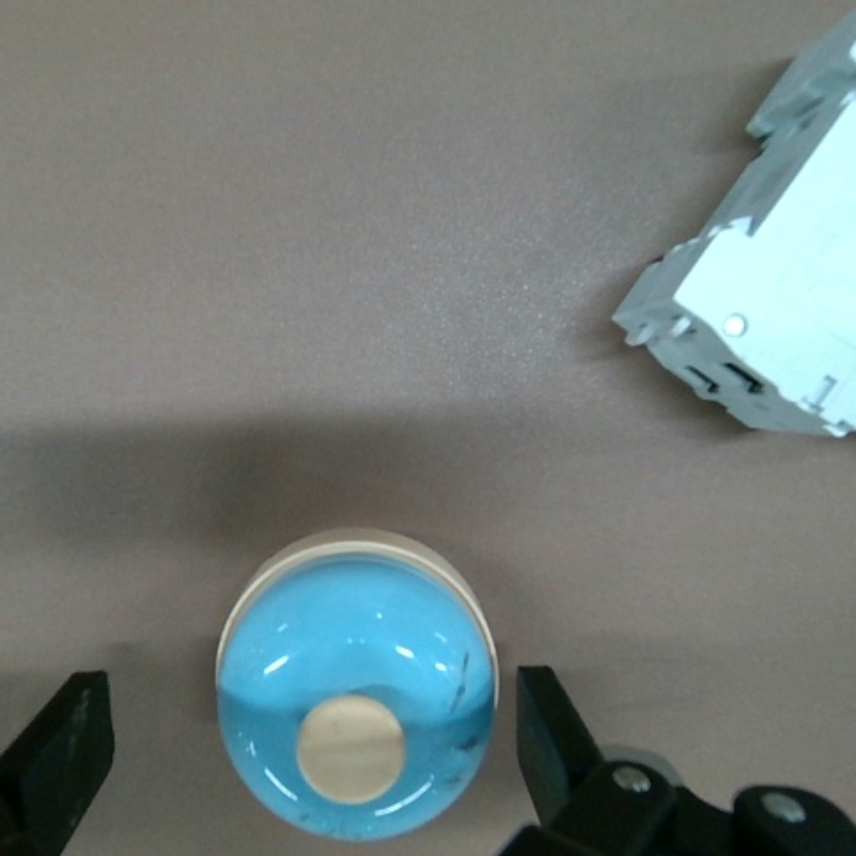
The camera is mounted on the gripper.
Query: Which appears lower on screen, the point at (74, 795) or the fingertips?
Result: The point at (74, 795)
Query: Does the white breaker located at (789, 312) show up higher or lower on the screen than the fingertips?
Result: Higher
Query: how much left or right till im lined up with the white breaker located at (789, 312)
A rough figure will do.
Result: Right 3 inches
